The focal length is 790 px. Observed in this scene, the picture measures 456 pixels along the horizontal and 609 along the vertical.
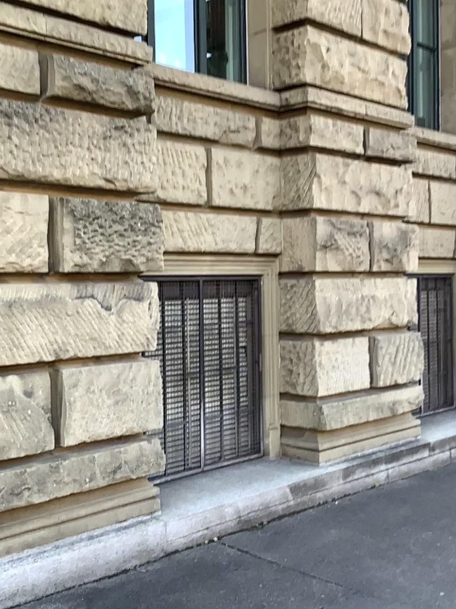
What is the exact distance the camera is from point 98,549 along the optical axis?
4.64 meters

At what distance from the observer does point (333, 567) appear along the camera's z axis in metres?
4.59

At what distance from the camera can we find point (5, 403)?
436 centimetres

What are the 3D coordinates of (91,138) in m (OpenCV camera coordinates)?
(-0.83, -1.00, 4.75)

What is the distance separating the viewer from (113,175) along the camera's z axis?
4.87 meters

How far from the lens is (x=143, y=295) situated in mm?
5002

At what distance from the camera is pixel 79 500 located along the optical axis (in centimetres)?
467

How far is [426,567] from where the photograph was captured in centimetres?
457

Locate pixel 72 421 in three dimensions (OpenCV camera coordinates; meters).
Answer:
(-0.91, 0.68, 4.67)

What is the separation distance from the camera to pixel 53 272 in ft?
14.9

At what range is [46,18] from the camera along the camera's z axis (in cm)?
454
